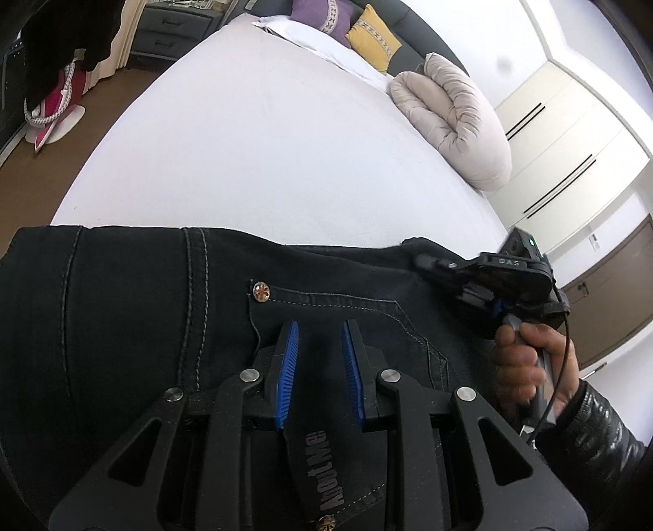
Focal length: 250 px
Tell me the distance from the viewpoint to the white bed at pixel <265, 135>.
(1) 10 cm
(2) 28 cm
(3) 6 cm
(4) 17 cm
(2)
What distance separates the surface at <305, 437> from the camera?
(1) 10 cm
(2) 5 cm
(1)
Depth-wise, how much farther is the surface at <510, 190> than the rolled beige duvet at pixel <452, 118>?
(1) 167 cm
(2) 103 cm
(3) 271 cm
(2)
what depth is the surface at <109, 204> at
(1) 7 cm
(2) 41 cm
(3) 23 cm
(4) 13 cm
(4)
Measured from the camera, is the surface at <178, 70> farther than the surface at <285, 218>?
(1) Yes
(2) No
(1)
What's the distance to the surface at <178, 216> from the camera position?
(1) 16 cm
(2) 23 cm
(1)
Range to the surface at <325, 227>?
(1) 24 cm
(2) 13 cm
(1)
